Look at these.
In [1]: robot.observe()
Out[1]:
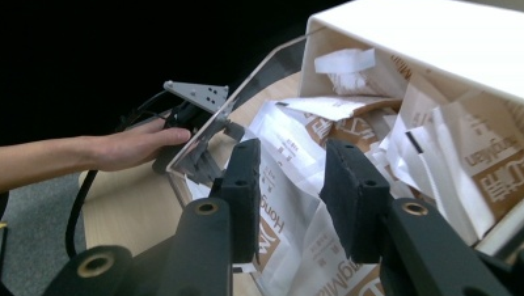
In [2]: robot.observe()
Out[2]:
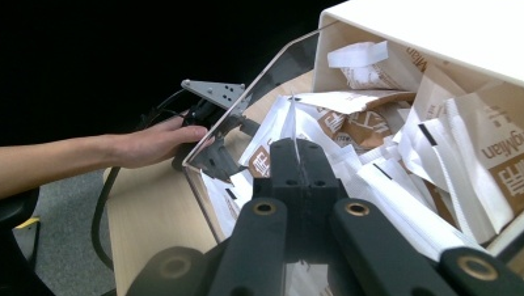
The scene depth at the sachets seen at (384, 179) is 0.113m.
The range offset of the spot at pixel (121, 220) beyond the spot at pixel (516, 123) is 0.295m.
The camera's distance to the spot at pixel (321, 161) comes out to 0.093m.
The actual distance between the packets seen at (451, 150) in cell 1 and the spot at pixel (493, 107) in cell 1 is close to 0.043m.
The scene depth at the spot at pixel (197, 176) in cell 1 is 0.172m.
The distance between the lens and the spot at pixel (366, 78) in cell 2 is 0.156m.
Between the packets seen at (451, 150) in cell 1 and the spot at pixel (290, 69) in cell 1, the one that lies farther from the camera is the spot at pixel (290, 69) in cell 1.
